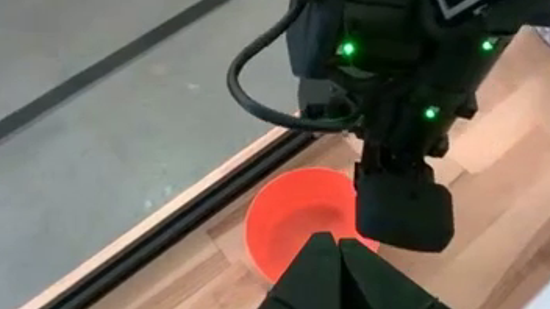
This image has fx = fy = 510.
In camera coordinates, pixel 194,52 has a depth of 1.79m.
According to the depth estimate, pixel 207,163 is 1.54m from the camera.
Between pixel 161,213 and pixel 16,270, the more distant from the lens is pixel 16,270.
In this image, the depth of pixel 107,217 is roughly 1.47m.
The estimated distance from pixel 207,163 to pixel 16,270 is 0.60m.
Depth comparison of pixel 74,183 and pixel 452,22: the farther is pixel 74,183.
